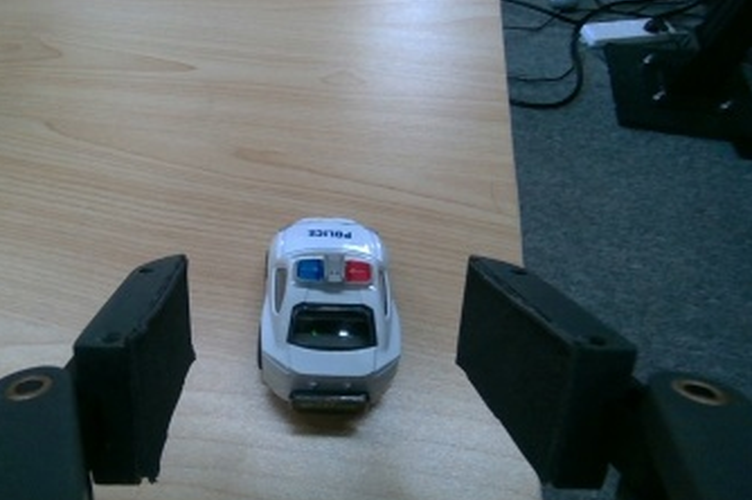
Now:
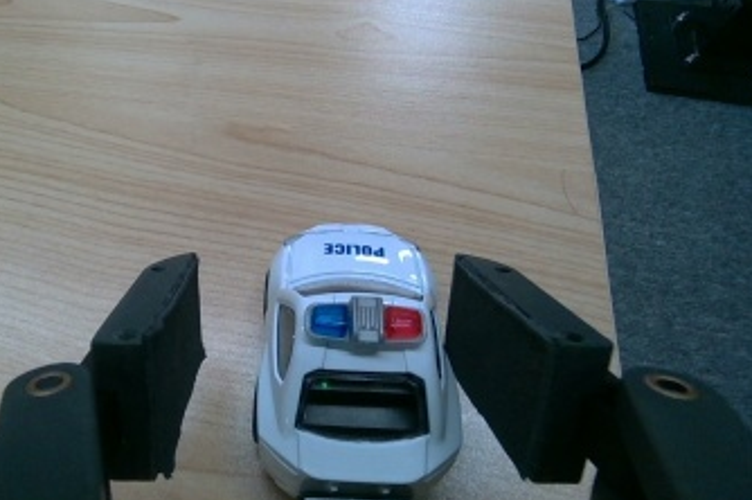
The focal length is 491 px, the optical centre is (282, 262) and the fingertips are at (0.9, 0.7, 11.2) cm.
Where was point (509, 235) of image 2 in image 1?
[449, 228]
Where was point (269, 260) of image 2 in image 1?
[267, 244]
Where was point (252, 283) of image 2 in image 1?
[255, 263]
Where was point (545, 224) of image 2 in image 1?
[477, 220]
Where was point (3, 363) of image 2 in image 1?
[70, 321]
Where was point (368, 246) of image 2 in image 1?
[340, 231]
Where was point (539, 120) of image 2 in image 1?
[475, 144]
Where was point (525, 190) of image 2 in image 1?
[462, 195]
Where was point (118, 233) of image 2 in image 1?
[153, 228]
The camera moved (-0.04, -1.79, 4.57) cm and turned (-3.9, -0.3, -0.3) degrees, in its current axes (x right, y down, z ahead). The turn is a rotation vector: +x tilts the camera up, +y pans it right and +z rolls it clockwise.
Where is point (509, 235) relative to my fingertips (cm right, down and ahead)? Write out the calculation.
In image 1: (449, 228)
Lens distortion: small
Without the rotation = (449, 228) rotated by (3.9, 0.3, 0.3) degrees = (453, 195)
Shift in x = 453 - 509 = -56 px
Pixels from centre = 453 - 282 = 171 px
Depth = (focal length * move right - pixels from centre * move ahead) / shift = (491 * (-0.04) - 171 * 4.57) / (-56) = (-19.64 - 781.47) / (-56) = -801.11 / (-56) = 14.3 cm
Right of the camera = (x - centre x) * depth / focal length = (509 - 282) * 14.3 / 491 = 6.6 cm
Down from the camera = (y - centre y) * depth / focal length = (235 - 262) * 14.3 / 491 = -0.8 cm
From the fingertips = (right, down, depth) - fingertips = (6.6, -0.8, 14.3) - (0.9, 0.7, 11.2) = (5.7, -1.5, 3.1) cm
Is that point where the fingertips would close? no
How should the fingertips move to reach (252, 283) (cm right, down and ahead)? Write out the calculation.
In image 1: (255, 263)
Lens distortion: small
Without the rotation = (255, 263) rotated by (3.9, 0.3, 0.3) degrees = (258, 229)
Shift in y = 229 - 283 = -54 px
Pixels from centre = 229 - 262 = -33 px
Depth = (focal length * move down - pixels from centre * move ahead) / shift = (491 * (-1.79) - (-33) * 4.57) / (-54) = (-878.89 - (-150.81)) / (-54) = -728.08 / (-54) = 13.5 cm
Right of the camera = (x - centre x) * depth / focal length = (252 - 282) * 13.5 / 491 = -0.8 cm
Down from the camera = (y - centre y) * depth / focal length = (283 - 262) * 13.5 / 491 = 0.6 cm
From the fingertips = (right, down, depth) - fingertips = (-0.8, 0.6, 13.5) - (0.9, 0.7, 11.2) = (-1.7, -0.1, 2.3) cm
Is that point where the fingertips would close? no
